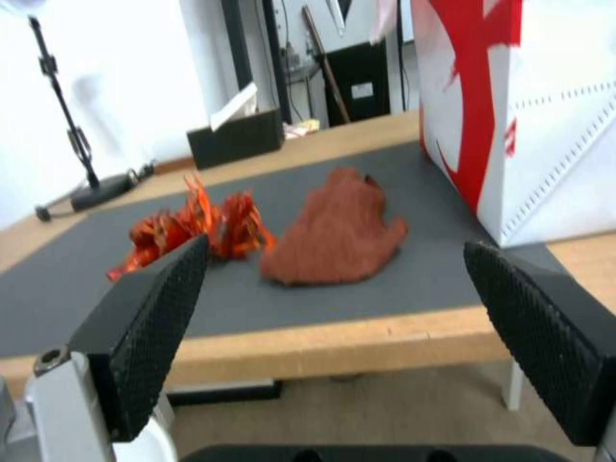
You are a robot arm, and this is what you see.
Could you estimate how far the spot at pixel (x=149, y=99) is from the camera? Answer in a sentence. The camera sees the spot at pixel (x=149, y=99) at a depth of 87.0 cm.
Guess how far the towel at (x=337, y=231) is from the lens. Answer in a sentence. The distance from the camera to the towel at (x=337, y=231) is 31.8 cm.
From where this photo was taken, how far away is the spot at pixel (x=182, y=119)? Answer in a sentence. The z-distance from the camera to the spot at pixel (x=182, y=119) is 86.7 cm.
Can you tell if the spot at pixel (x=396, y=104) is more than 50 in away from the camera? Yes
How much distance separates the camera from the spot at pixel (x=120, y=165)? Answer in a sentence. The spot at pixel (x=120, y=165) has a depth from the camera of 96.2 cm.
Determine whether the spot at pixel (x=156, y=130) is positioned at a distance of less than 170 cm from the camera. Yes
